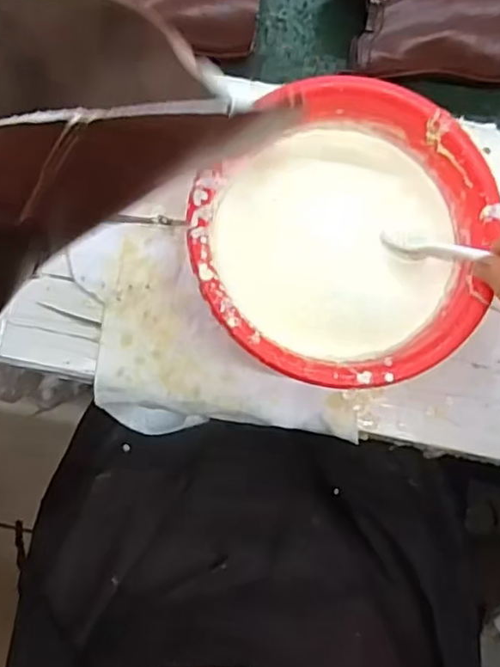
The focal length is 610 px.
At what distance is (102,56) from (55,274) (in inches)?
7.92

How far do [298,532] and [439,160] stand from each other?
29.0cm

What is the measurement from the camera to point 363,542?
0.489 metres

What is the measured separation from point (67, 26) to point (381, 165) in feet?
0.804

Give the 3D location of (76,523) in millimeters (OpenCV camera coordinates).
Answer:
(-136, 145, 483)

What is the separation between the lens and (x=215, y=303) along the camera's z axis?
36.5 centimetres

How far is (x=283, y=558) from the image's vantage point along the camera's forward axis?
18.47 inches

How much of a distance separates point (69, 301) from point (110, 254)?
0.145ft

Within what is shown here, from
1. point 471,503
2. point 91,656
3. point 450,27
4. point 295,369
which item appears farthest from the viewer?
point 471,503

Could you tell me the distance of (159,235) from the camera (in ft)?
1.430

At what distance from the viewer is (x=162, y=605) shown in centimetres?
43.8

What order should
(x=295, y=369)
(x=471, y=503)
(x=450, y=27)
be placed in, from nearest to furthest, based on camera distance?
(x=295, y=369) < (x=450, y=27) < (x=471, y=503)

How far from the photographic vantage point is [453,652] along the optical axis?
477 mm

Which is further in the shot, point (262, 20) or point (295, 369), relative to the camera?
point (262, 20)

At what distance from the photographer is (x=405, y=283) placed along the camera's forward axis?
1.357ft

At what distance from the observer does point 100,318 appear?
432 millimetres

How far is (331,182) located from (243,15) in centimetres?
15.4

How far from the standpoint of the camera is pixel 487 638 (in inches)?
30.48

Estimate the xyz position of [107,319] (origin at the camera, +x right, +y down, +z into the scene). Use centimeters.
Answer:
(-10.1, -1.1, 43.0)

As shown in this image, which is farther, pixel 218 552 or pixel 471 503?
pixel 471 503

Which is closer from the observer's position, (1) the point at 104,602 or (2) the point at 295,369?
(2) the point at 295,369

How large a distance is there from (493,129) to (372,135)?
120mm

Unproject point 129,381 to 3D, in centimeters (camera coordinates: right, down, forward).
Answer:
(-8.5, 3.2, 42.6)
